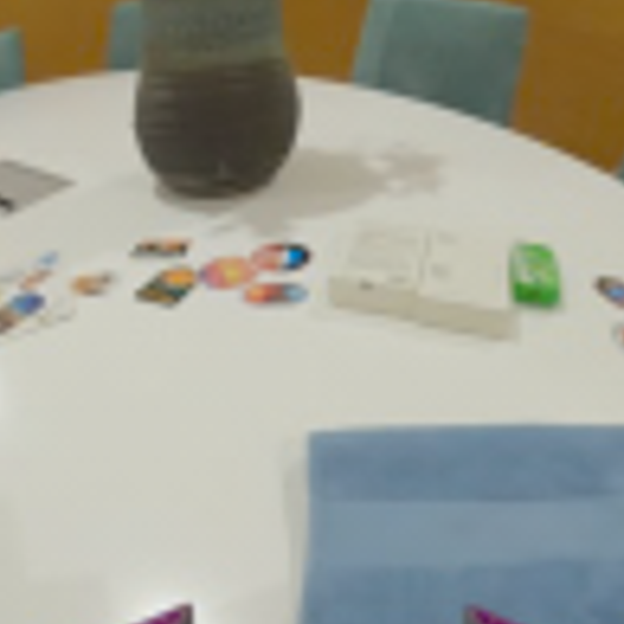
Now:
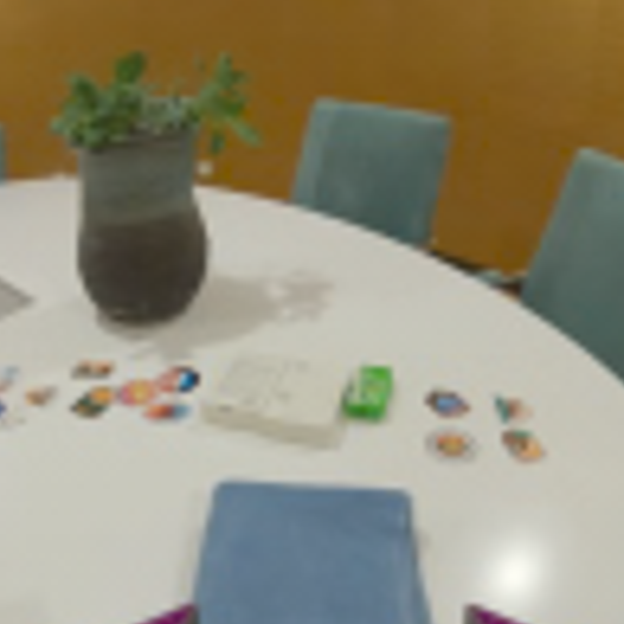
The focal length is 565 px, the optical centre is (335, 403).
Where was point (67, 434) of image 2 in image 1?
[134, 326]
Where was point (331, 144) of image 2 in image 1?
[394, 32]
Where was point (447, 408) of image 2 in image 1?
[620, 298]
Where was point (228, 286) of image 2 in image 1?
[317, 158]
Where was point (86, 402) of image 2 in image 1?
[159, 285]
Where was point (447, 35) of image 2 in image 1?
out of view
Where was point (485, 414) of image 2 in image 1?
out of view
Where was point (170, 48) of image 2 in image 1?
out of view
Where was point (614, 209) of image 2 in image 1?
out of view
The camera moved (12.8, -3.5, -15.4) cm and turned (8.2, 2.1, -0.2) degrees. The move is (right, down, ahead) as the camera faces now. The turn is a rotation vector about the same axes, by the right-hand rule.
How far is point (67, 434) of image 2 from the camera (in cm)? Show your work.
Same point in image 1: (134, 326)
Lens distortion: too large to triangulate
Depth by eye ≈ 60.5 cm
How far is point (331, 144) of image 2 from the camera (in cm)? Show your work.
Same point in image 1: (394, 32)
Lens distortion: too large to triangulate
Depth by eye ≈ 160.6 cm
